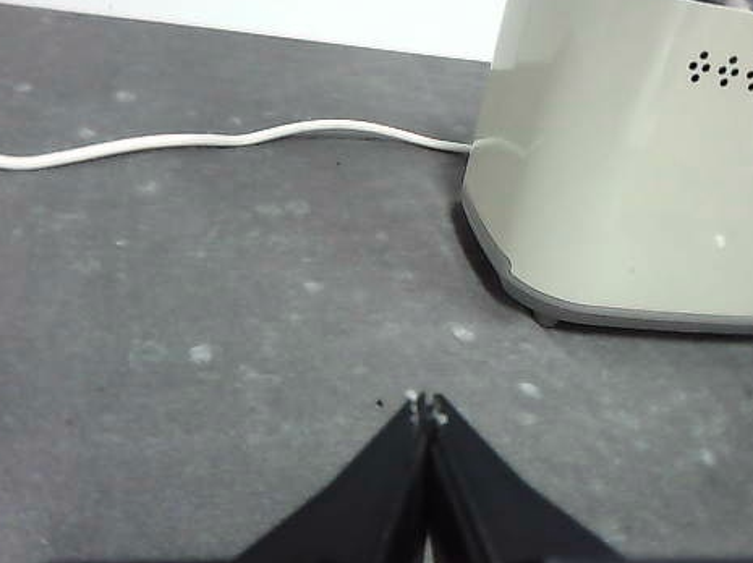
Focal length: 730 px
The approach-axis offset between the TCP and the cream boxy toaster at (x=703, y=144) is 0.204 m.
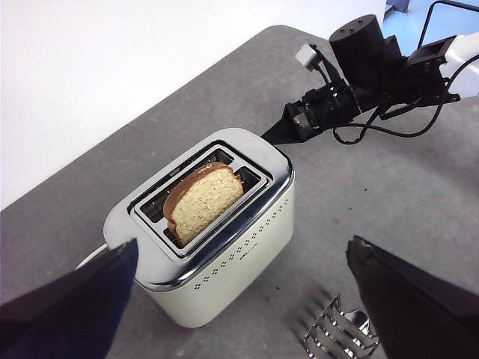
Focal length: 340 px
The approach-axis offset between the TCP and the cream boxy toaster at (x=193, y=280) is 0.209 m.
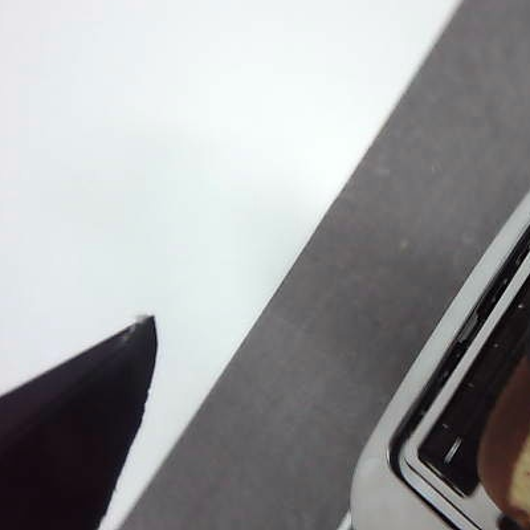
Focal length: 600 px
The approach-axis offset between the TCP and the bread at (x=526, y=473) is 0.076 m.
